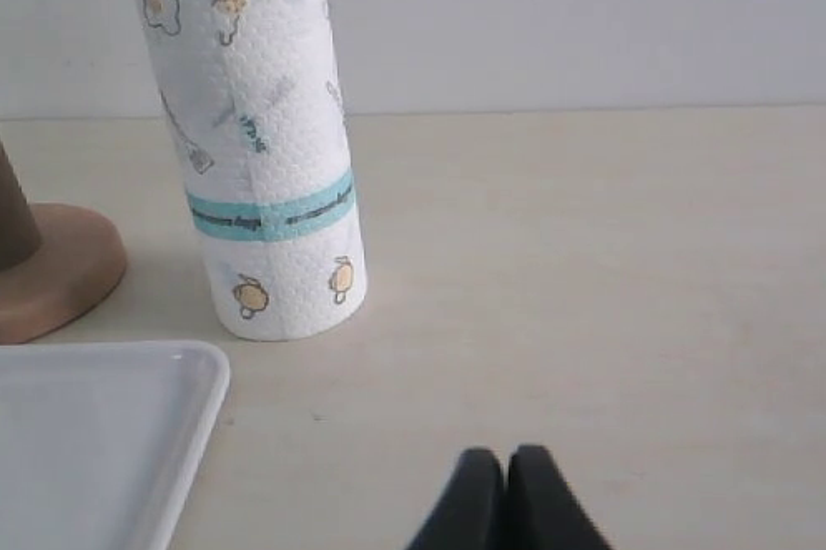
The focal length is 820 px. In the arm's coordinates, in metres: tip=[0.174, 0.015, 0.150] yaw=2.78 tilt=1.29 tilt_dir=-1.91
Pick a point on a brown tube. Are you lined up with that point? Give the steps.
Brown tube: at (9, 230)
Spot straight below the gripper: below the image
Offset right in the image ≈ -0.283 m
Offset up in the image ≈ 0.309 m
Image right, in the arm's axes = (cos(yaw), sin(yaw)) = (cos(2.78), sin(2.78)) = (-0.935, 0.354)
Image up, in the arm's axes = (-sin(yaw), cos(yaw)) = (-0.354, -0.935)
Move = offset right × image right + offset up × image up = -0.283 × (-0.935, 0.354) + 0.309 × (-0.354, -0.935) = (0.155, -0.389) m
New position = tip + move = (0.174, 0.015) + (0.155, -0.389) = (0.329, -0.374) m
Distance to move = √(0.155² + (-0.389)²) = 0.419 m
Lined up (within 0.02 m)? 0.419 ≥ 0.02, so no
